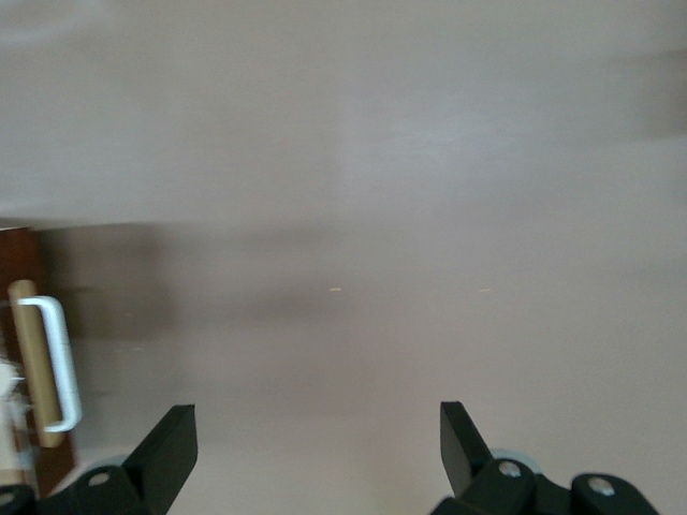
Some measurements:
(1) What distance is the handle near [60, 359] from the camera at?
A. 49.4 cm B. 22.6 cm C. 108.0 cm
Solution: A
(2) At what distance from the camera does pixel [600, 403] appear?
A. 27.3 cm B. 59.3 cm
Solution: B
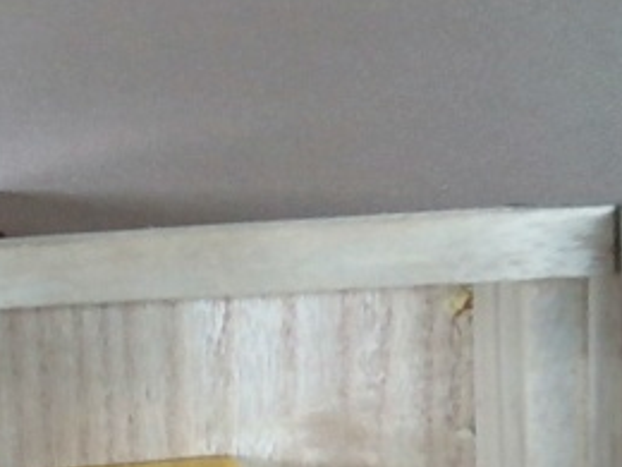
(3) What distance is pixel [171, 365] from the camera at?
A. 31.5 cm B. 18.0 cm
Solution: B
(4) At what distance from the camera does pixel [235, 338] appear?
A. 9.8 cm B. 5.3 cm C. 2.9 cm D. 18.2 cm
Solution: D
